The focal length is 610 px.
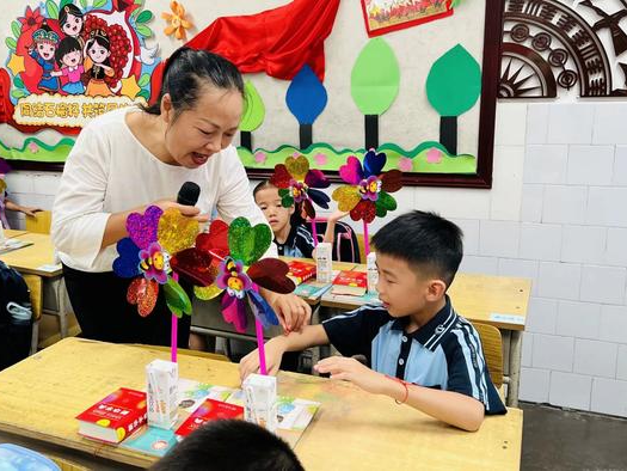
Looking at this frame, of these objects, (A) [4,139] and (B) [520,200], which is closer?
(B) [520,200]

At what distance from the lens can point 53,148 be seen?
4.36 metres

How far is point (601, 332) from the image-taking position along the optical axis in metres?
3.24

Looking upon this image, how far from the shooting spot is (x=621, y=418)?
10.7 ft

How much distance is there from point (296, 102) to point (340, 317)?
2097mm

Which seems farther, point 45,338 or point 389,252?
point 45,338

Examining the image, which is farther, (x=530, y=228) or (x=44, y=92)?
(x=44, y=92)

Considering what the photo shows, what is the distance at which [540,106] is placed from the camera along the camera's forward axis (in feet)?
10.2

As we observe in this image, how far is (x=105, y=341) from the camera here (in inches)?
75.6

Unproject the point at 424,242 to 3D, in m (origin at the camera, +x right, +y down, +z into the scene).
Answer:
(0.29, 0.02, 1.63)

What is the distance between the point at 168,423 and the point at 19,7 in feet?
12.9

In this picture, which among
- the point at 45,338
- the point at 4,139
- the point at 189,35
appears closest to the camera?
the point at 45,338

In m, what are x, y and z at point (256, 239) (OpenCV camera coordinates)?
(-0.12, 0.01, 1.32)

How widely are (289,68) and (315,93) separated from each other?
0.69 feet

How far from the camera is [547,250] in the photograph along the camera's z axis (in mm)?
3268

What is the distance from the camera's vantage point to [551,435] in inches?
120

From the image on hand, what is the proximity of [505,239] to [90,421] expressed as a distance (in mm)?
2550

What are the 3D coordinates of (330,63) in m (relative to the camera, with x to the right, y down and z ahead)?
(0.09, -0.98, 3.52)

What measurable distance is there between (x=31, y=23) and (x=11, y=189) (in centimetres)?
124

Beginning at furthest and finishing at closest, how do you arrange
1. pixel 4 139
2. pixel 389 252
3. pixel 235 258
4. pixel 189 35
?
pixel 4 139 > pixel 189 35 > pixel 389 252 > pixel 235 258

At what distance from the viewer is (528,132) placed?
3172 mm

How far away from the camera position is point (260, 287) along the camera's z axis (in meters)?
1.42

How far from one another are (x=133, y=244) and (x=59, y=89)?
3367mm
